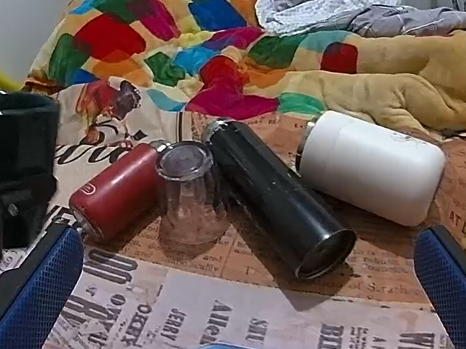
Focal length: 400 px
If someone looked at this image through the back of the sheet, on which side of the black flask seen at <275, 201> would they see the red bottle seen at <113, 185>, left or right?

right

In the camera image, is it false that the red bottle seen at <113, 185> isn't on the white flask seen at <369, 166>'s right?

no

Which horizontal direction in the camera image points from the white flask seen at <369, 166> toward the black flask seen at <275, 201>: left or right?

left

